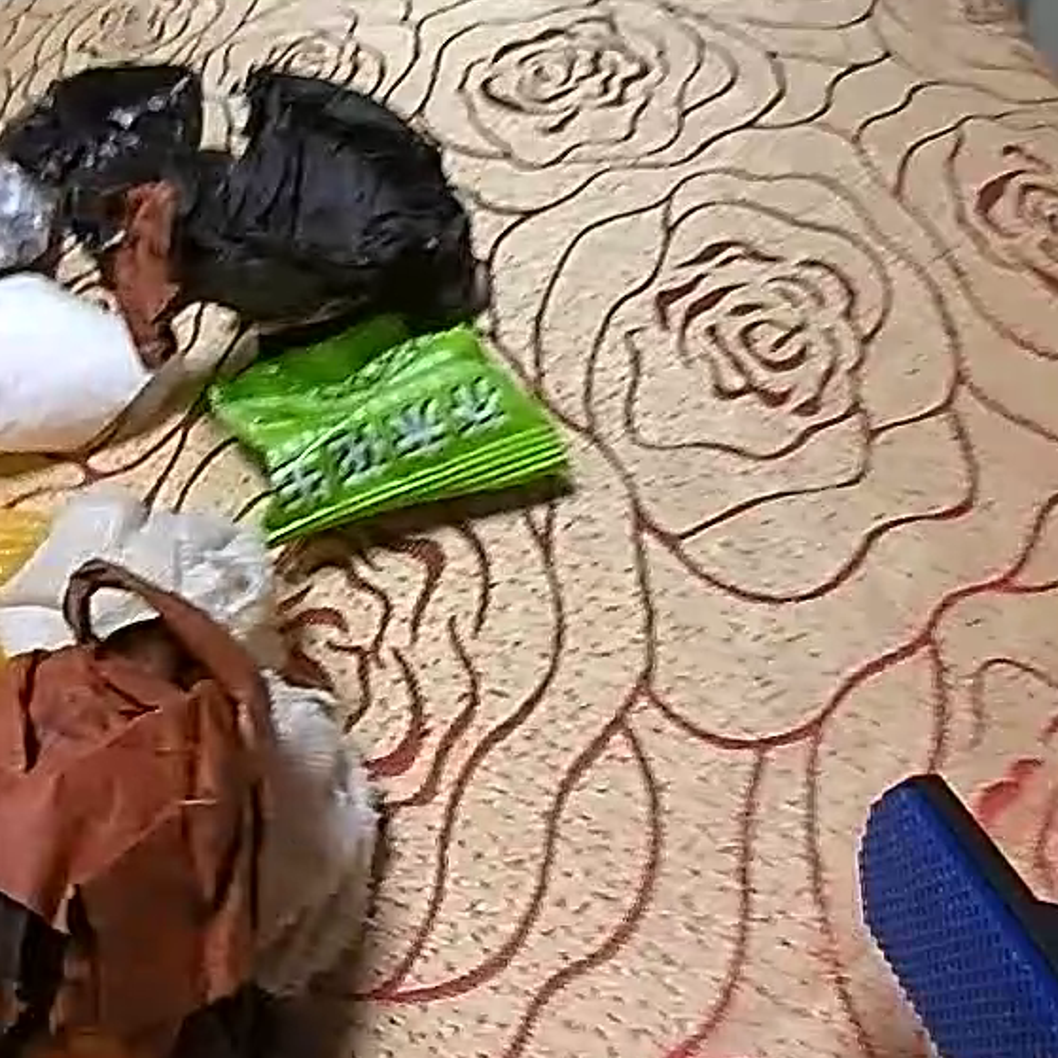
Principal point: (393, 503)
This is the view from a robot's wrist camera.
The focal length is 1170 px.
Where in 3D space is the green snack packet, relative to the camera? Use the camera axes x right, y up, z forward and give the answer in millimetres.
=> (-1, 9, 219)
